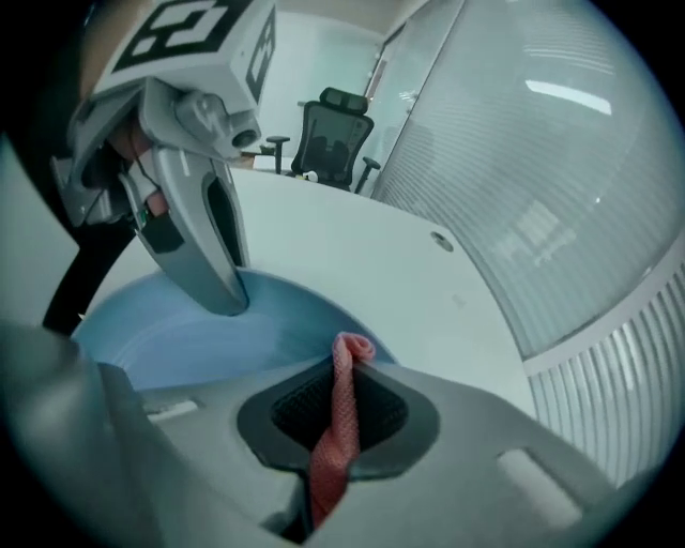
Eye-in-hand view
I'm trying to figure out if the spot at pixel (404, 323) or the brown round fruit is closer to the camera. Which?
I don't see the brown round fruit anywhere in the frame.
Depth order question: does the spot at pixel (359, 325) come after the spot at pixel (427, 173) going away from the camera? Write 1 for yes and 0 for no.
0
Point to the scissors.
I can't tell, because I don't see any scissors.
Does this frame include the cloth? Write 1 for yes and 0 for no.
1
